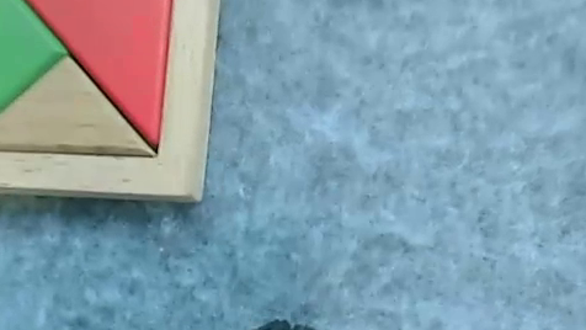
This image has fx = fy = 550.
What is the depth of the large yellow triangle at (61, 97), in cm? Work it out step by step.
Physical span ≈ 2.3 cm
Endpoints: (59, 151), (63, 59)
Span in the image = √((63 - 59)² + (151 - 59)²) = 92 px
Depth = focal length × physical span / span in the image = 550 × 2.3 / 92 = 13.8 cm
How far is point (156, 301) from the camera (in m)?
0.137
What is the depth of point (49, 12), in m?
0.138
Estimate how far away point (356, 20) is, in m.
0.144
